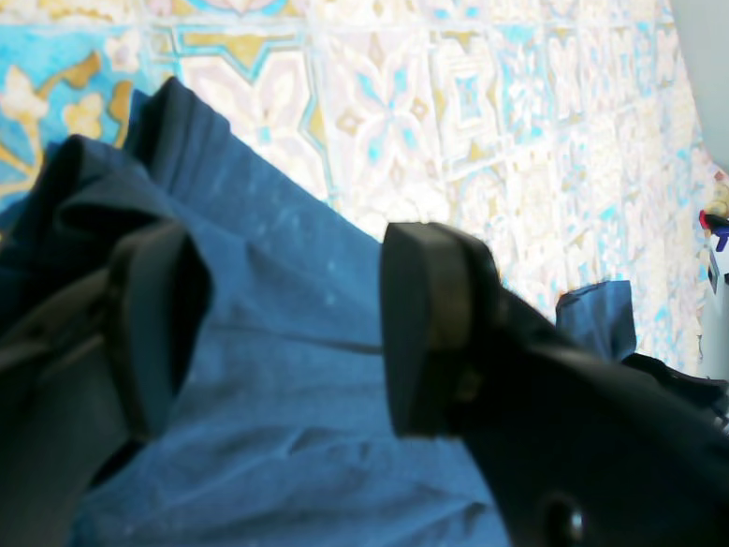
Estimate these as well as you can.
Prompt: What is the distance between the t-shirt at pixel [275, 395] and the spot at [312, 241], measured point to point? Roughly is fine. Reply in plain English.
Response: 6 cm or so.

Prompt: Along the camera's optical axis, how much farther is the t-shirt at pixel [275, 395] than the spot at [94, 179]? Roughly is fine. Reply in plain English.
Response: Looks like 4 cm.

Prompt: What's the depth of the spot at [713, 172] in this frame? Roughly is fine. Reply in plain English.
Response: I'd say 96 cm.

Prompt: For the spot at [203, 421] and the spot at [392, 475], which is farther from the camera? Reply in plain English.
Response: The spot at [392, 475] is more distant.

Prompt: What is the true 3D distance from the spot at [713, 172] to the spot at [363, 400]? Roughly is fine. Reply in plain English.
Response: ~98 cm

